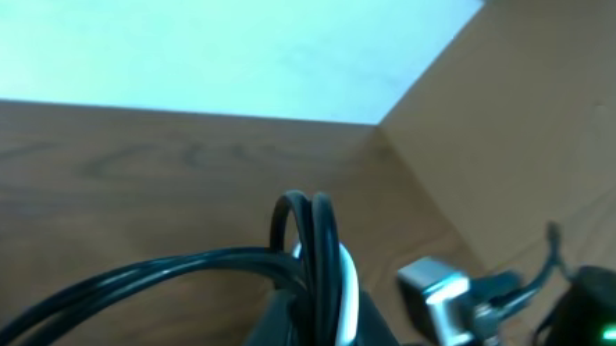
Query: Am I right that the spot at pixel 402,220 is closer to the camera than the spot at pixel 239,173, or not?
Result: No.
Query: Tell me the distance from the viewpoint to the spot at pixel 67,174.
Result: Approximately 49.3cm.
Query: What is the Euclidean distance between the spot at pixel 239,173 and the spot at pixel 93,139?
Result: Approximately 20.1cm.
Query: Depth check: is the spot at pixel 93,139 in front of the spot at pixel 544,132 from the camera's point of view?
Result: Yes.
Query: Now determine: the spot at pixel 114,70 or the spot at pixel 367,31, which is farther from the camera?
Result: The spot at pixel 367,31.
Query: In three-dimensional space, how far apart are the spot at pixel 114,70 and the spot at pixel 544,132?
Result: Approximately 72.8cm.
Query: Checking: how far is the spot at pixel 367,31 from the spot at pixel 67,174?
Result: Approximately 51.0cm.
